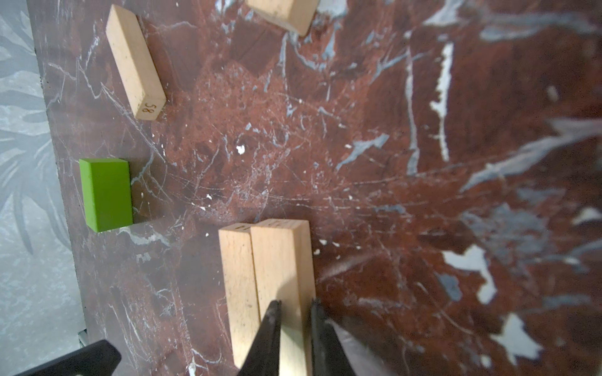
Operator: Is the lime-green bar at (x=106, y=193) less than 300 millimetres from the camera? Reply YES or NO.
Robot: YES.
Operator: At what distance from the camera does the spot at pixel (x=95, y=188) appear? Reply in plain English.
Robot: Somewhere near 187 millimetres.
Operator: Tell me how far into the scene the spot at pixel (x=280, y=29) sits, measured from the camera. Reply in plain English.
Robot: About 96 millimetres from the camera.
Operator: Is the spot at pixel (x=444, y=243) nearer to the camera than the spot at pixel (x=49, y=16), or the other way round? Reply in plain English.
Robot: Looks like the spot at pixel (x=444, y=243).
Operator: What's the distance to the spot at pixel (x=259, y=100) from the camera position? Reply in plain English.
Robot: About 107 millimetres.
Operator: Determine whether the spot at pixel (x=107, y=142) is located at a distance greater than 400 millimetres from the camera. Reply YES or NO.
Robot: NO.
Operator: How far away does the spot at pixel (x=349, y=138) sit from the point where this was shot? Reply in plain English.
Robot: Depth: 84 millimetres.
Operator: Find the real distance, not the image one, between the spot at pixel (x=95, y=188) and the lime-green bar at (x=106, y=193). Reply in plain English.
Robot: That's roughly 9 millimetres.
